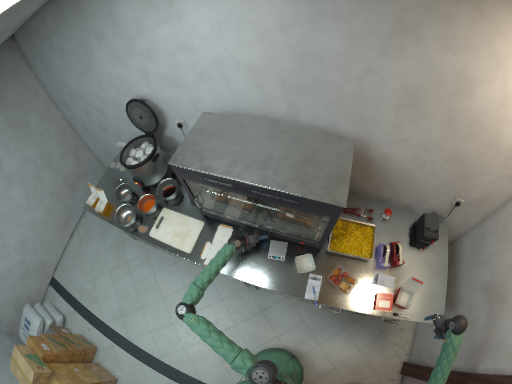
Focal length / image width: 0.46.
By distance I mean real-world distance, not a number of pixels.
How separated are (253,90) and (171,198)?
1.010 m

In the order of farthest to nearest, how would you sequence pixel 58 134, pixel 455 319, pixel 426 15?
pixel 58 134 → pixel 455 319 → pixel 426 15

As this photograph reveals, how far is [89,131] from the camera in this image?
2.336 meters

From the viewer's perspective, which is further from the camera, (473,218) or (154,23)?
(473,218)

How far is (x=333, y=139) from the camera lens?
44.64 inches

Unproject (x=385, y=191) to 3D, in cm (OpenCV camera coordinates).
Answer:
(94.0, -0.4, 152.2)

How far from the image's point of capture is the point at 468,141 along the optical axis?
2.908ft

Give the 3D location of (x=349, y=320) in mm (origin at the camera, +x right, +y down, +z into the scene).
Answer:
(928, 1275, 1954)

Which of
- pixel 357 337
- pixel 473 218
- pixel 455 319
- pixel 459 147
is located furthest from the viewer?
pixel 357 337

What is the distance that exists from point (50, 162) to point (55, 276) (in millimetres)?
1650

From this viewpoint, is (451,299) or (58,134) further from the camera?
(58,134)

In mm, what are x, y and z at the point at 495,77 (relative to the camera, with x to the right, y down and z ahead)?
(1064, -509, 550)

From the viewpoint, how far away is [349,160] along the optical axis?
105.7 cm

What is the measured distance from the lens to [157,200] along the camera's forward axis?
1.762 m

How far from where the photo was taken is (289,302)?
2126 mm

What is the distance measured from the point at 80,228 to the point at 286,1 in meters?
3.648

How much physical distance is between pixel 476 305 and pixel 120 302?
3.458 m

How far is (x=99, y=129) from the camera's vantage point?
220.3cm

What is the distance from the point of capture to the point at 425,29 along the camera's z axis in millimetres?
593

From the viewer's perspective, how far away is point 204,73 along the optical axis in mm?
1207

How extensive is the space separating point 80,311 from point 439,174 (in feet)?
12.805

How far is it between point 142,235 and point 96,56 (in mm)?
1429
